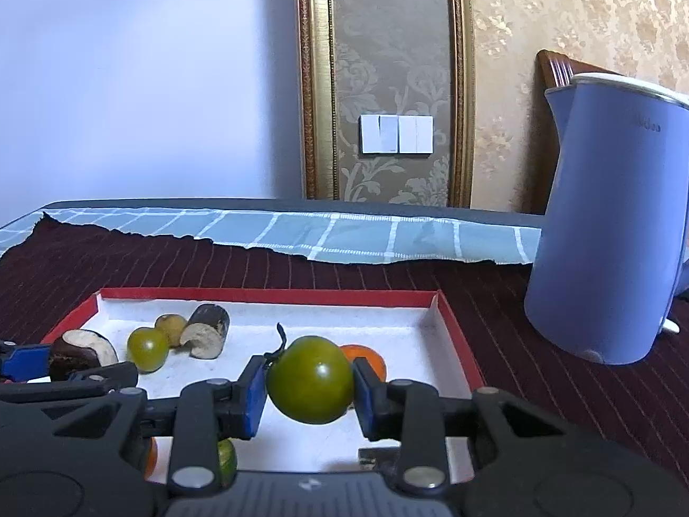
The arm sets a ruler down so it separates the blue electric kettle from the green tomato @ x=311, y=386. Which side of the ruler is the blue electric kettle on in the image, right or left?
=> right
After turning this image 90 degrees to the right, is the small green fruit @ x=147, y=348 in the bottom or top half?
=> top
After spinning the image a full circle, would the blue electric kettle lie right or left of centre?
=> right
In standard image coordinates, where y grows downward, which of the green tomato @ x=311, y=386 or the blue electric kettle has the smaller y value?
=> the blue electric kettle
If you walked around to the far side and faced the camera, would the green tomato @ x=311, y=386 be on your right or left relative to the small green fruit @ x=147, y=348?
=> left
